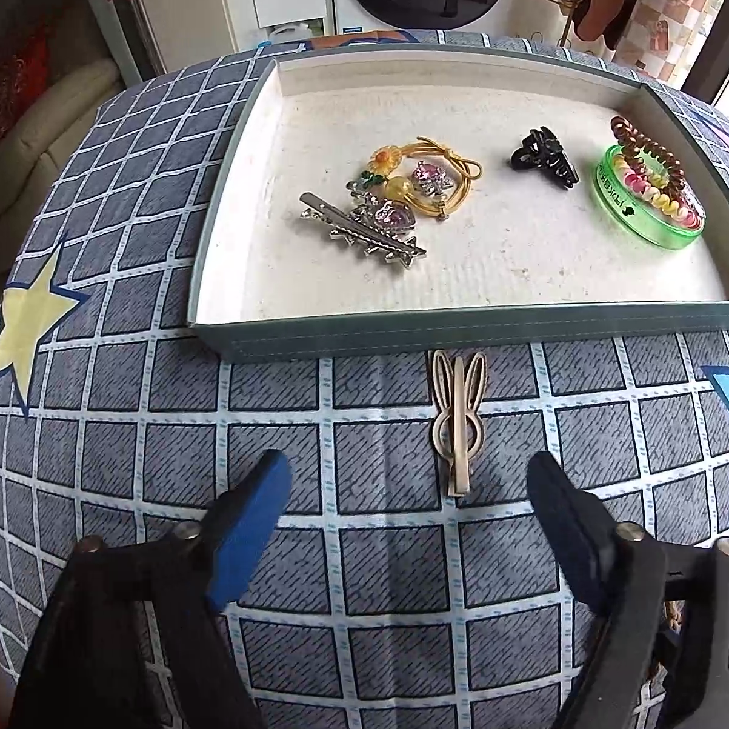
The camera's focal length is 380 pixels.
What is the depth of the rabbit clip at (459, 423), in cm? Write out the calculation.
Physical size ≈ 1.9 cm
Endpoints: (432, 423), (482, 423)
Size in pixels = 482 − 432 = 50 px
Distance = focal length × physical size / size in pixels = 380 × 1.9 / 50 = 14.4 cm
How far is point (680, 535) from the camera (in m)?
0.12
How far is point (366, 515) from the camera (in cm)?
12.5
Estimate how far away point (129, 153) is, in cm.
20.0
